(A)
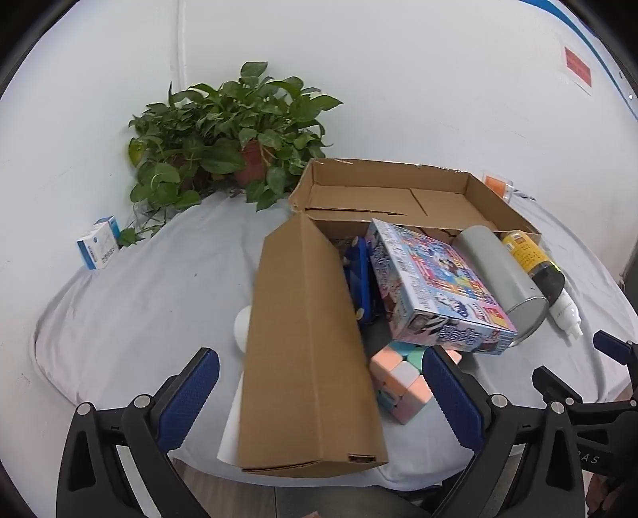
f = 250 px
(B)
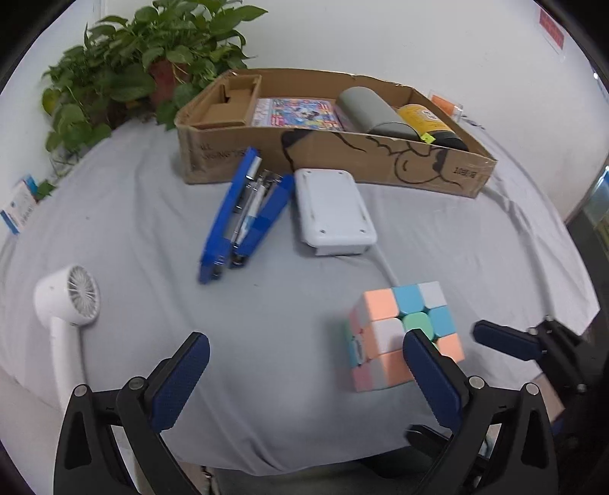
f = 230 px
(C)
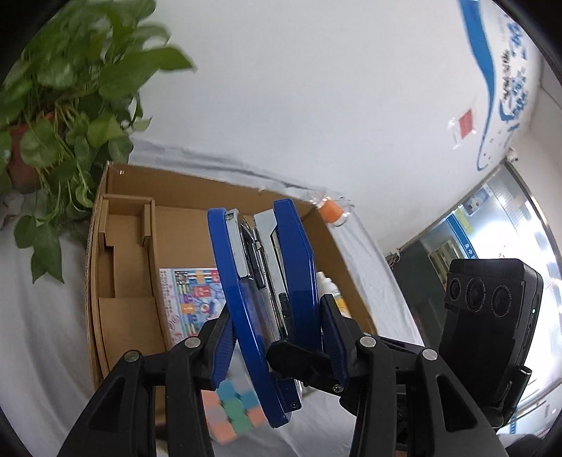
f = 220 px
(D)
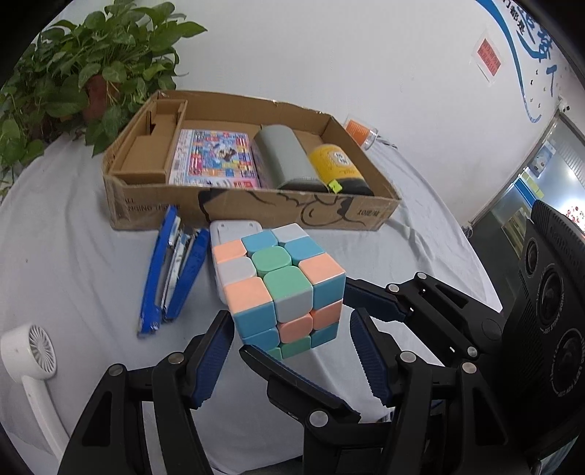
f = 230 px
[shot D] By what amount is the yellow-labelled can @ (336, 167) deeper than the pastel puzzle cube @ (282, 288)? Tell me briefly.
Something like 0.206 m.

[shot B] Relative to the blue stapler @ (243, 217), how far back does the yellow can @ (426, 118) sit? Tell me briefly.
0.084 m farther.

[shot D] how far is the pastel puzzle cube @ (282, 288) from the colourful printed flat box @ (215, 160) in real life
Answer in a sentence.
My estimate is 0.266 m.

